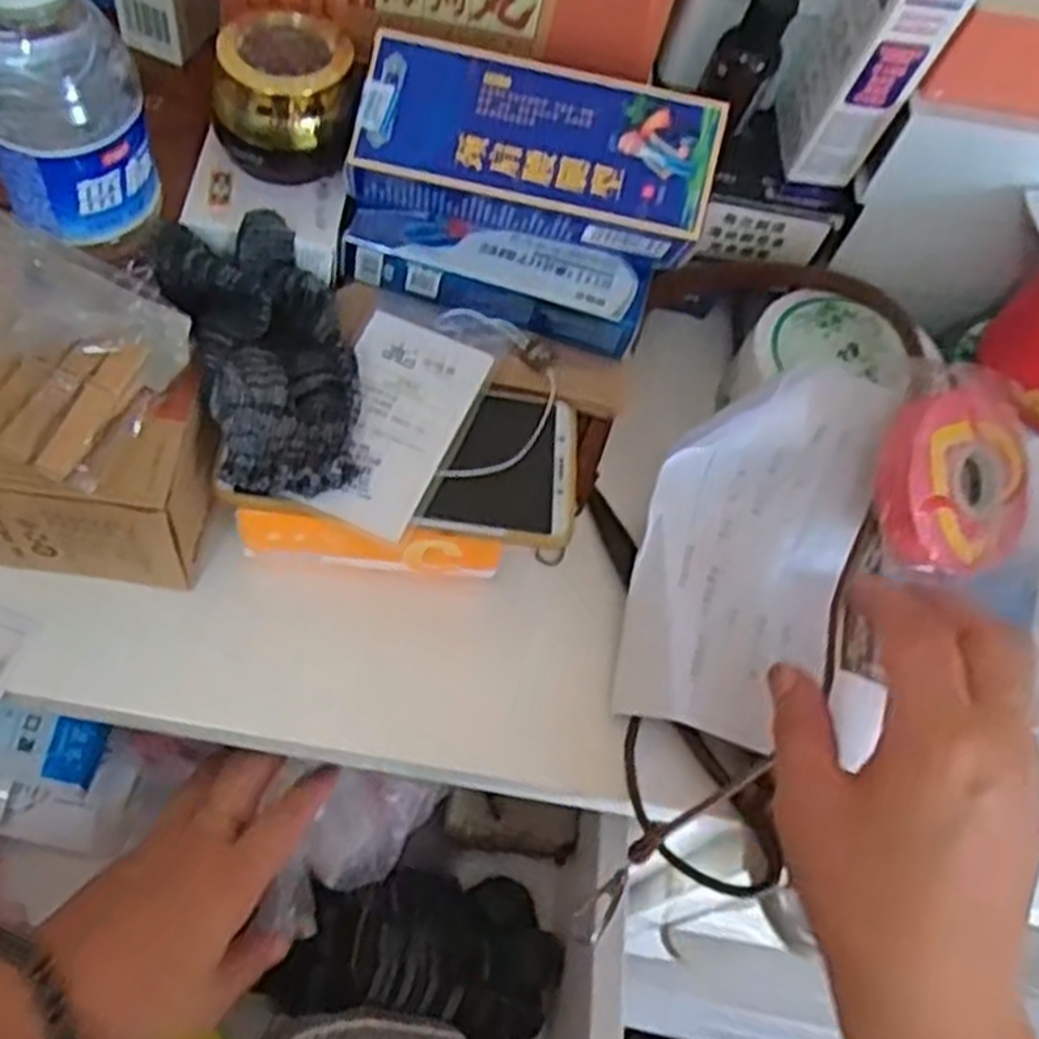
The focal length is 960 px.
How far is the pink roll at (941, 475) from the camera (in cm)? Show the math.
Edge pixels: (952, 378), (953, 576)
Physical span: about 8.6 cm
Span in pixels = sqrt((953 - 952)^2 + (576 - 378)^2) = 198 px
Depth = focal length * physical span / span in pixels = 960 * 8.6 / 198 = 41.7 cm
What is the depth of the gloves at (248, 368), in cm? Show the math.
Edge pixels: (249, 212), (341, 487)
Physical span: about 12.5 cm
Span in pixels = sqrt((341 - 249)^2 + (487 - 212)^2) = 290 px
Depth = focal length * physical span / span in pixels = 960 * 12.5 / 290 = 41.4 cm
